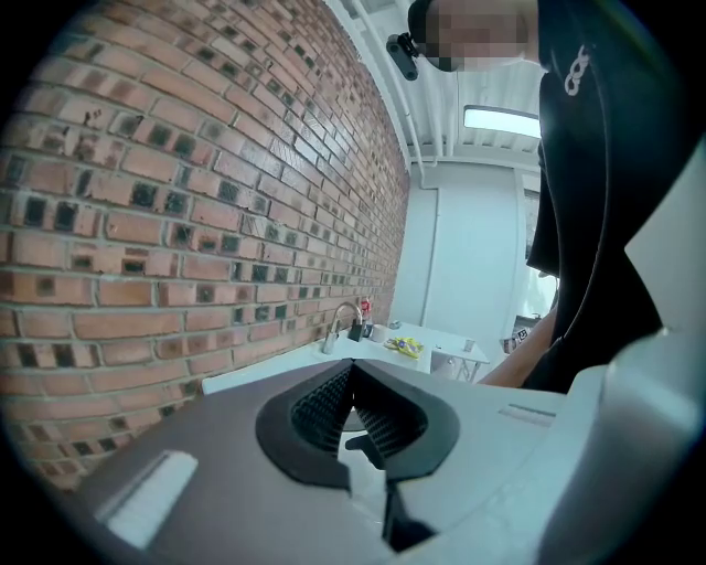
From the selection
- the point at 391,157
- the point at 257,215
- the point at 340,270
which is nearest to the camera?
the point at 257,215

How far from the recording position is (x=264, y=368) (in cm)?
46.2

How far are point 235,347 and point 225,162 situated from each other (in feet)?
1.546

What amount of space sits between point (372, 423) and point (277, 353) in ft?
1.853

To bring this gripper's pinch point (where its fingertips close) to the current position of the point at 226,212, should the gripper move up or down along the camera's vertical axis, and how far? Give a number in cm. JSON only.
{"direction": "up", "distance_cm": 21.0}

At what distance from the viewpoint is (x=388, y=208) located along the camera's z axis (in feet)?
4.291

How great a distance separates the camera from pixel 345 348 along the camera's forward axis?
82.3 centimetres

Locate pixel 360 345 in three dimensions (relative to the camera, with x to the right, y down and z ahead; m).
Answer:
(0.042, 0.372, 0.897)

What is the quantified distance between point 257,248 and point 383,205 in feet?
3.349

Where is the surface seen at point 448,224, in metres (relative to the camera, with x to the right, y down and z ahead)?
(1.090, -0.630, 1.698)

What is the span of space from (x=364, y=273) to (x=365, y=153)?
0.721m

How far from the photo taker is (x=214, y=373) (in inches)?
13.23

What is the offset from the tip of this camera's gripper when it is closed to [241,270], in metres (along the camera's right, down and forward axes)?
(-0.295, -0.076, 0.273)

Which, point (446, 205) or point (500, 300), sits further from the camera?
point (446, 205)

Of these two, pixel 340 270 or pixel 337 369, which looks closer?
pixel 337 369

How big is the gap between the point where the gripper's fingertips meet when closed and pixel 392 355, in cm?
85.5

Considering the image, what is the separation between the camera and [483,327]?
150.0 cm

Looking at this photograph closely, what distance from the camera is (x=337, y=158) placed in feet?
2.011

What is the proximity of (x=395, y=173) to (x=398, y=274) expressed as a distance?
1096 mm

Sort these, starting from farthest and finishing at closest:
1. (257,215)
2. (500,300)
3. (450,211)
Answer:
(450,211)
(500,300)
(257,215)

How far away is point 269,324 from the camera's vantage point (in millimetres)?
494

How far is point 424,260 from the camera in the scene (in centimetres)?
182.8

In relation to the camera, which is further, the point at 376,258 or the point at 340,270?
the point at 376,258

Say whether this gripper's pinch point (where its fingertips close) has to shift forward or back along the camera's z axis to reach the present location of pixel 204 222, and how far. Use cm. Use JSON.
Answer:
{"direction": "forward", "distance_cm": 17.0}

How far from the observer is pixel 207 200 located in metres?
0.273

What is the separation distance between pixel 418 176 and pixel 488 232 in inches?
42.99

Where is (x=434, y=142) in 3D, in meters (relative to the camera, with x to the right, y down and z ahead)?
(0.859, -1.447, 1.363)
